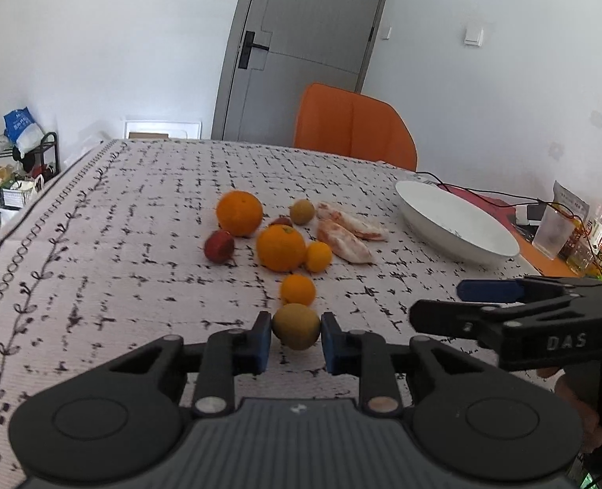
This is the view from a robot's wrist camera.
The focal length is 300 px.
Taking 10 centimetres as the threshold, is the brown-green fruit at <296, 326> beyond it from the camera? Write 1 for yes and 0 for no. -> 1
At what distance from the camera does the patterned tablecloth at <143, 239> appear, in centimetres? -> 22.0 centimetres.
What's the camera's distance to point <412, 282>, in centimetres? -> 26.4 centimetres.
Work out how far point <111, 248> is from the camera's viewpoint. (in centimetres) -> 20.0 centimetres.
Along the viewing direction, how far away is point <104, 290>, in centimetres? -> 16.4 centimetres.
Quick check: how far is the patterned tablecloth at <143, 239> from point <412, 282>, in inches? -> 9.7 inches.
